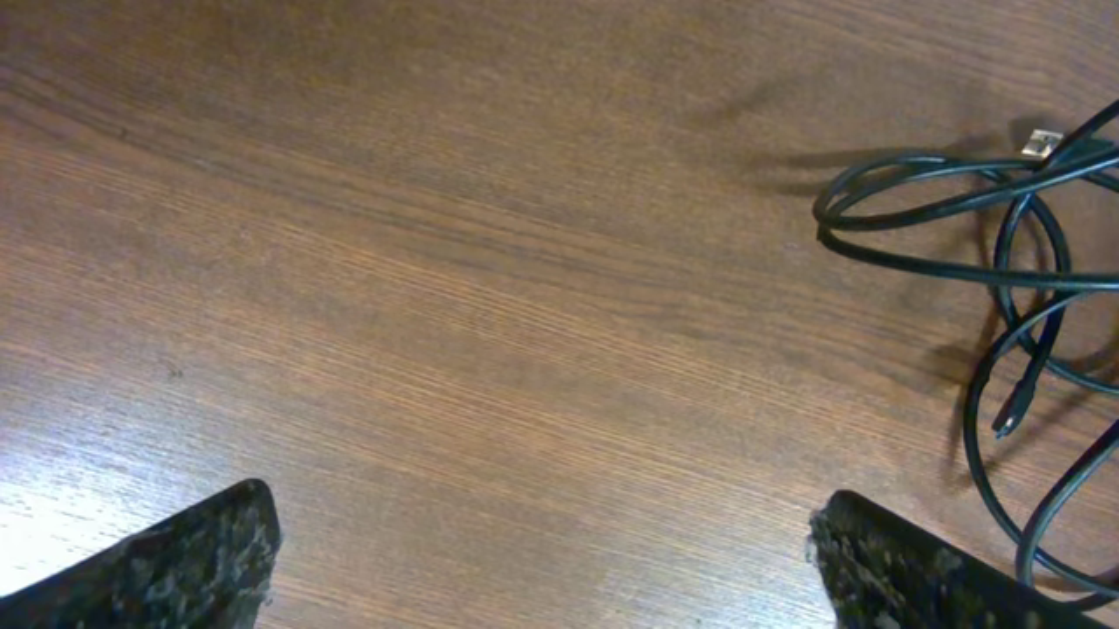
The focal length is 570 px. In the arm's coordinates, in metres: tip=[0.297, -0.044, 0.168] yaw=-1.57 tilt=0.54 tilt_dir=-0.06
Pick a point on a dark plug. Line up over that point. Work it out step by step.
Dark plug: at (1011, 421)
Going straight down, the gripper lands at: (545, 416)
Gap right in the picture ≈ 0.234 m
Gap up in the picture ≈ -0.001 m
Picture right, in the arm's axes = (cos(yaw), sin(yaw)) = (cos(-1.57), sin(-1.57)) = (0.001, -1.000)
Picture up, in the arm's axes = (-sin(yaw), cos(yaw)) = (1.000, 0.001)
Move = gap right · picture right + gap up · picture up = 0.234 · (0.001, -1.000) + (-0.001) · (1.000, 0.001) = (-0.001, -0.234) m
New position = tip + move = (0.297, -0.044) + (-0.001, -0.234) = (0.296, -0.278) m
Length of the move = √((-0.001)² + (-0.234)²) = 0.234 m
Lined up to begin with (within 0.02 m)? 0.234 ≥ 0.02, so no
